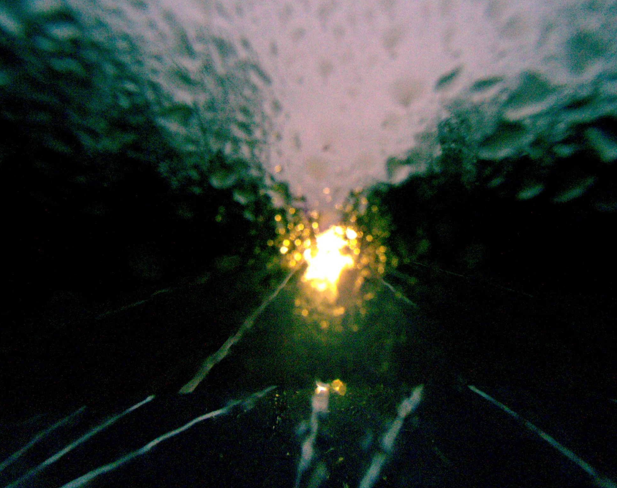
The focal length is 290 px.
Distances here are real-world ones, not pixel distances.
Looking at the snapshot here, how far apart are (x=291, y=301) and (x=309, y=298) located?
503 mm

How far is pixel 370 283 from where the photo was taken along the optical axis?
10016mm

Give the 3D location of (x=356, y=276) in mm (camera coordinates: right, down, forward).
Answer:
(1977, 1340, 11905)

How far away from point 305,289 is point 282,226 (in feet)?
173

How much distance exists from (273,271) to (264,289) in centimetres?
495

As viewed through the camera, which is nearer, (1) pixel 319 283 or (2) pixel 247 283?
(1) pixel 319 283

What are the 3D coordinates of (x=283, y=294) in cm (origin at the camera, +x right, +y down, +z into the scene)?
(-75, 151, 881)

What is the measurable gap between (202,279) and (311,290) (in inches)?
282

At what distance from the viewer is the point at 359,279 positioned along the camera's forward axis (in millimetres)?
10739

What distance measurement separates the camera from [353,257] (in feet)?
71.0

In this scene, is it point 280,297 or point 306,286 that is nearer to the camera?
point 280,297

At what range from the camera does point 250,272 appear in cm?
1592

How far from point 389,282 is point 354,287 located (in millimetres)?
1588

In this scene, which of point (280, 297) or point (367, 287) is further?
point (367, 287)

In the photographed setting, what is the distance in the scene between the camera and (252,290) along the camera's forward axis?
32.9ft

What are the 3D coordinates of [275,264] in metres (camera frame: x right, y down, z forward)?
(-2.21, 1.38, 19.86)

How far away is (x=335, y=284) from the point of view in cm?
974

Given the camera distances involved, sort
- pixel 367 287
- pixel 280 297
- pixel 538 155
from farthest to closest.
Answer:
pixel 538 155, pixel 367 287, pixel 280 297

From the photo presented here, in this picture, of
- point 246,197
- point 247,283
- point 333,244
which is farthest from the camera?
point 333,244

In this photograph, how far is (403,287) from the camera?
351 inches

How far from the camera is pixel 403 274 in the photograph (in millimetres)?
12000

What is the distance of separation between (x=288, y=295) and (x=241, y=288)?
9.96 ft

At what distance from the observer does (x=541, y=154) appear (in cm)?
3519
